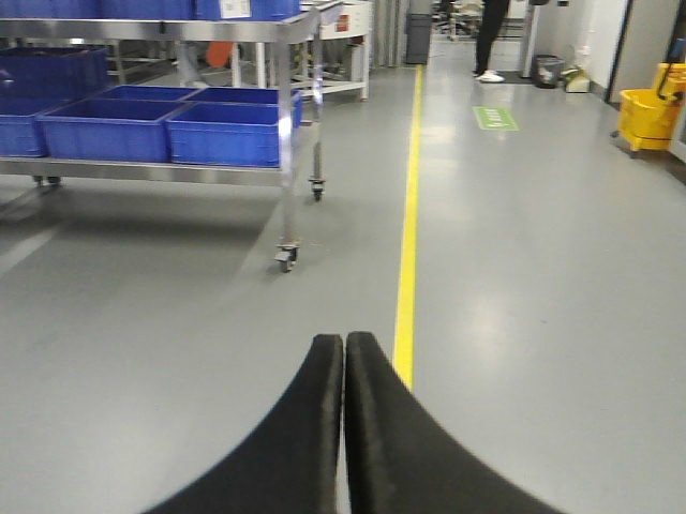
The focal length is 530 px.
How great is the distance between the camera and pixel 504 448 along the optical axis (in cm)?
129.2

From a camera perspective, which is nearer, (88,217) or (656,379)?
(656,379)

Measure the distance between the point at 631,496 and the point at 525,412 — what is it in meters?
0.295

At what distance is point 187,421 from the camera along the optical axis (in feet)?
4.457

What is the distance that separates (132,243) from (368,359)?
2.351m

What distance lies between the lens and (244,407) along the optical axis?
4.601ft

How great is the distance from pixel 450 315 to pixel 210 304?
828 mm

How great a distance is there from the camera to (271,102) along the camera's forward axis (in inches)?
97.62

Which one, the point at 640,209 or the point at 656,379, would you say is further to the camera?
the point at 640,209

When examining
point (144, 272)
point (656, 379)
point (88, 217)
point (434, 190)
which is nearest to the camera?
point (656, 379)

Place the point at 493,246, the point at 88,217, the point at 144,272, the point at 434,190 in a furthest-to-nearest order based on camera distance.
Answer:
the point at 434,190
the point at 88,217
the point at 493,246
the point at 144,272

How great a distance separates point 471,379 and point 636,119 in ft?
8.483

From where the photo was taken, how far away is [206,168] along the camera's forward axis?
1957 millimetres

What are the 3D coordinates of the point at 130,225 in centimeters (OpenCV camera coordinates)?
(-97.4, -6.8, 243.8)

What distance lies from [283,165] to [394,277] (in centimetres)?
59.7

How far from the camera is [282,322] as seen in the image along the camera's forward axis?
1751mm

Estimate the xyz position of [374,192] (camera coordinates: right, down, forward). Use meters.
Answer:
(0.169, -0.259, 2.851)

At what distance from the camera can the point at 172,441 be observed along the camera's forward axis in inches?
51.06

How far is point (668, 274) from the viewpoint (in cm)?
207.7

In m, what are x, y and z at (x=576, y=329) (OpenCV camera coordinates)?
(0.760, 0.292, 1.747)

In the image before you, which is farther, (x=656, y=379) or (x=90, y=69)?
(x=90, y=69)

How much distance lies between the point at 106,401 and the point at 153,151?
0.964 metres

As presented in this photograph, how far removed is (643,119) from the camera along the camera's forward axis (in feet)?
10.680
